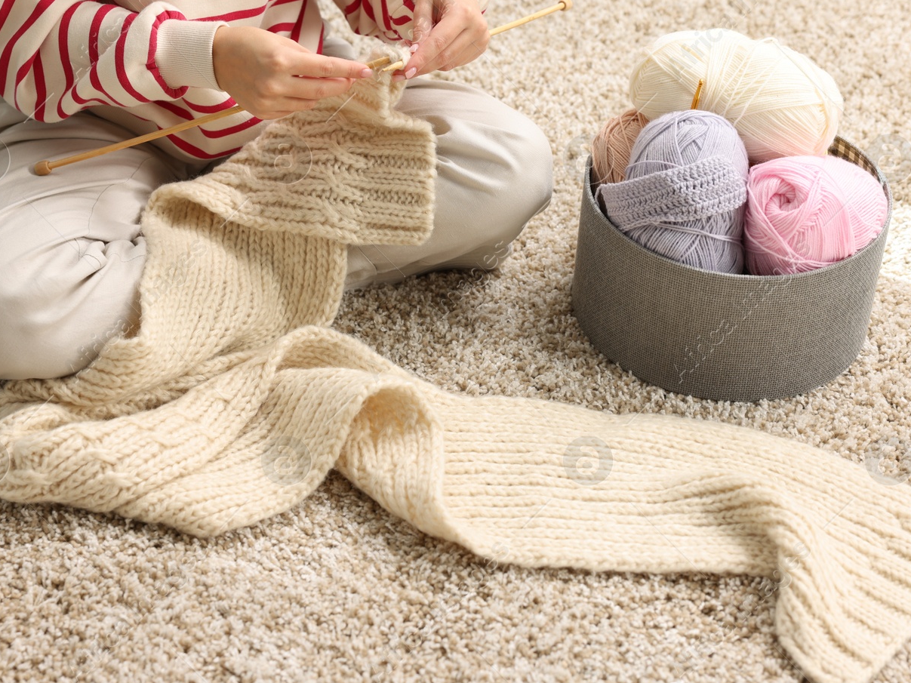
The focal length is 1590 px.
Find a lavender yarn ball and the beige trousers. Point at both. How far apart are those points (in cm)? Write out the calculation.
Lavender yarn ball: pixel (684, 191), depth ≈ 133.4 cm
Beige trousers: pixel (93, 210), depth ≈ 140.1 cm
Offset across the image ≈ 51.1 cm
Depth offset = 140.1 - 133.4 = 6.7 cm
Total distance = √(offset across the image² + depth offset²) = √(51.1² + 6.7²) = 51.5 cm
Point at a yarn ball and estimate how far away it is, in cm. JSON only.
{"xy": [741, 89], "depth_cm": 141.2}
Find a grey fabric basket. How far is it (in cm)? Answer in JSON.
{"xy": [721, 312], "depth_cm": 135.2}
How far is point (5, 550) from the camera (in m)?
1.28
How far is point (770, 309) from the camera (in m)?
1.35
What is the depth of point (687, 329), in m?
1.38
